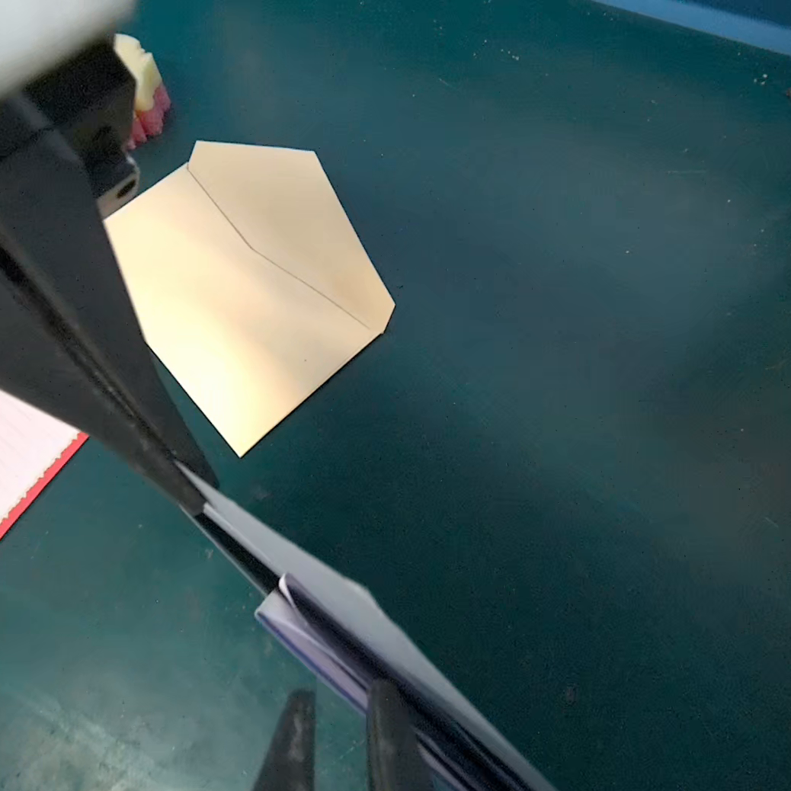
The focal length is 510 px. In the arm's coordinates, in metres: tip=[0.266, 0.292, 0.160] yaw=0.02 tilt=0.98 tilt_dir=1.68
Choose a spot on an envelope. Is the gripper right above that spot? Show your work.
Envelope: at (259, 296)
Where the gripper would land: (326, 722)
Offset right in the image ≈ -0.062 m
Offset up in the image ≈ 0.231 m
Image right, in the arm's axes = (cos(yaw), sin(yaw)) = (cos(0.02), sin(0.02)) = (1.000, 0.020)
Image up, in the arm's axes = (-sin(yaw), cos(yaw)) = (-0.020, 1.000)
Move = offset right × image right + offset up × image up = -0.062 × (1.000, 0.020) + 0.231 × (-0.020, 1.000) = (-0.067, 0.230) m
New position = tip + move = (0.266, 0.292) + (-0.067, 0.230) = (0.199, 0.522) m
Distance to move = √((-0.067)² + 0.230²) = 0.240 m
Lined up (within 0.02 m)? 0.240 ≥ 0.02, so no
